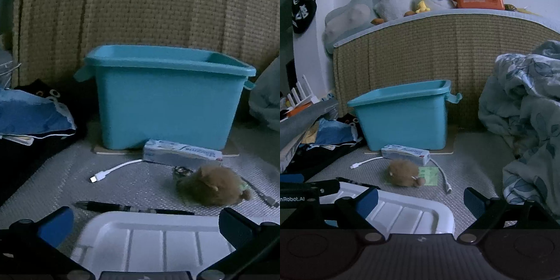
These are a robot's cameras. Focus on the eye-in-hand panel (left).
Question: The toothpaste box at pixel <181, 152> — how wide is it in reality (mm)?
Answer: roughly 35 millimeters

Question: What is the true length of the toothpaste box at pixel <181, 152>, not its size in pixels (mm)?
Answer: roughly 118 millimeters

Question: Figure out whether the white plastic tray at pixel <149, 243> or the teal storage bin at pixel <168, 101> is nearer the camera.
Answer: the white plastic tray

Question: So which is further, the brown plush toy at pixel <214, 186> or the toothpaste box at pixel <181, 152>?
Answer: the toothpaste box

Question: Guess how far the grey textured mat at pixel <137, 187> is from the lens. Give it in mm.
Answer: roughly 302 millimeters

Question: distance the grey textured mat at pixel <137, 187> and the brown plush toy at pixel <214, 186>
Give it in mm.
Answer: roughly 101 millimeters

